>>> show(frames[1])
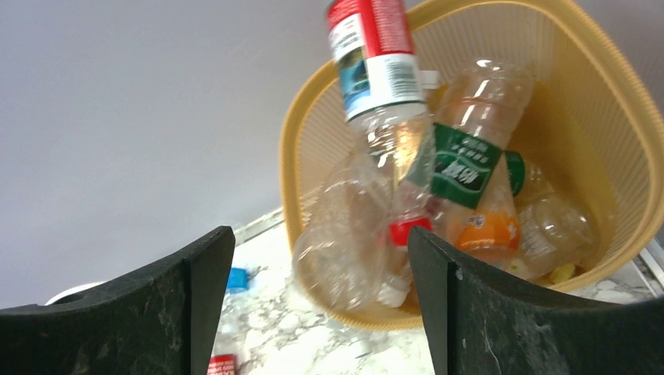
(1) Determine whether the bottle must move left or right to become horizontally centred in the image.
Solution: Left
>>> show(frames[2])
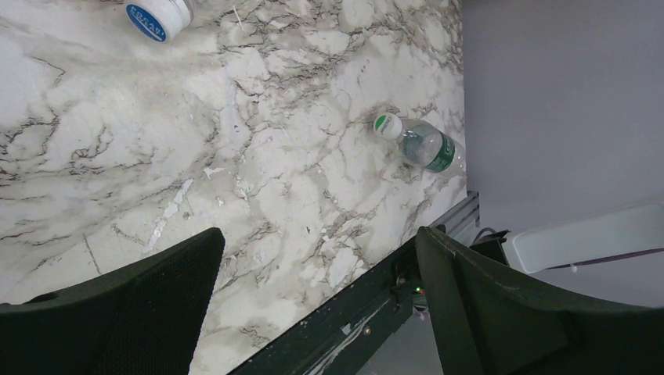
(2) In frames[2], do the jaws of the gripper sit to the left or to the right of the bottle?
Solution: Left
